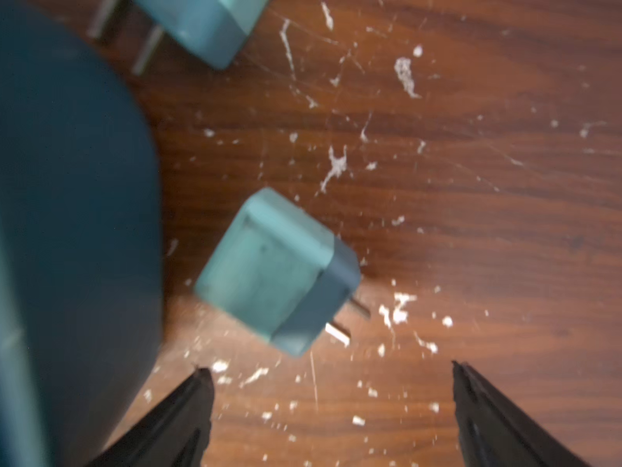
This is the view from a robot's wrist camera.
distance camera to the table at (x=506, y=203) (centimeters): 10.7
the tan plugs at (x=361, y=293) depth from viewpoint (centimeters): Not in view
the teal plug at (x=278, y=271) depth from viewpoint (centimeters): 8.6
